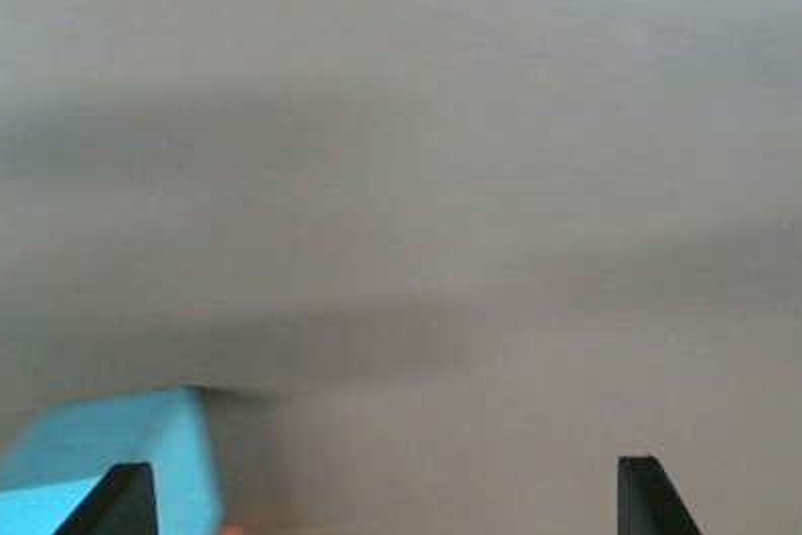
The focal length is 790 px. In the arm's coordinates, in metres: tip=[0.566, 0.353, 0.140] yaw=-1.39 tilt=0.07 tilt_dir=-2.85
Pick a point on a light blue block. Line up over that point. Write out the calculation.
Light blue block: pixel (35, 485)
Going straight down, the gripper lands at: (407, 269)
Gap right in the picture ≈ -0.116 m
Gap up in the picture ≈ -0.048 m
Picture right, in the arm's axes = (cos(yaw), sin(yaw)) = (cos(-1.39), sin(-1.39)) = (0.180, -0.984)
Picture up, in the arm's axes = (-sin(yaw), cos(yaw)) = (0.984, 0.180)
Move = gap right · picture right + gap up · picture up = -0.116 · (0.180, -0.984) + (-0.048) · (0.984, 0.180) = (-0.068, 0.106) m
New position = tip + move = (0.566, 0.353) + (-0.068, 0.106) = (0.498, 0.459) m
Distance to move = √((-0.068)² + 0.106²) = 0.126 m
Lined up to begin with (within 0.02 m)? 0.126 ≥ 0.02, so no
